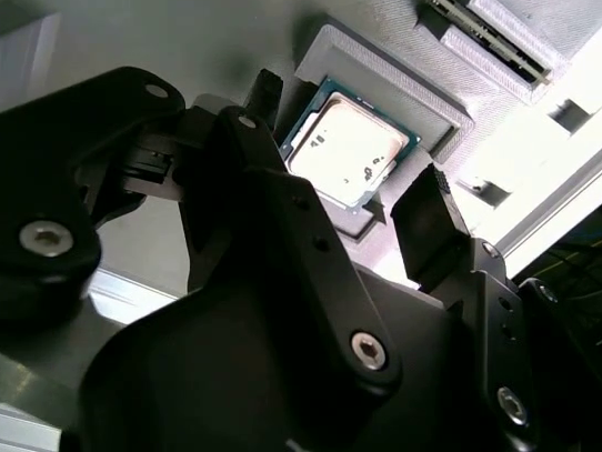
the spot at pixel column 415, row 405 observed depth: 73 millimetres
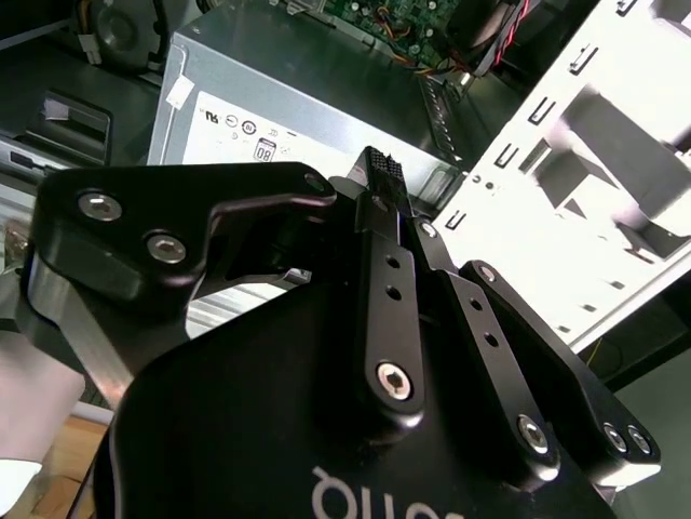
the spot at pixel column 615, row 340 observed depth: 1661 millimetres
